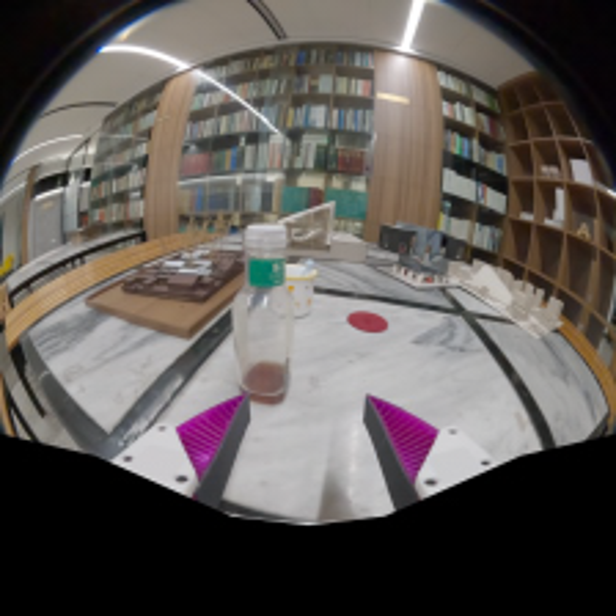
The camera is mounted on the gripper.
> Tell me which of the spot at pixel [204, 268] and the spot at pixel [215, 133] sits nearer to the lens.
The spot at pixel [204, 268].
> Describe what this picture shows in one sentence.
A gripper with two magenta-padded fingers faces a marble-patterned table holding a clear bottle, a red disc and several architectural-looking models, with tall bookshelves behind.
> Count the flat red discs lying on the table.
One
> Who's closer to the camera, the flat red disc at [367, 323] or the spot at pixel [185, 466]?
The spot at pixel [185, 466].
> How far is the white marbled table at [345, 386] from where the picture was taken?
32.4 centimeters.
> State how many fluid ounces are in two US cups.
Two US cups equal 16 US fluid ounces.
> I want to know how far the wooden tray at [174, 314] is from the camera.
43.0 centimeters.
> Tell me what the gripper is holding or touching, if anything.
Nothing
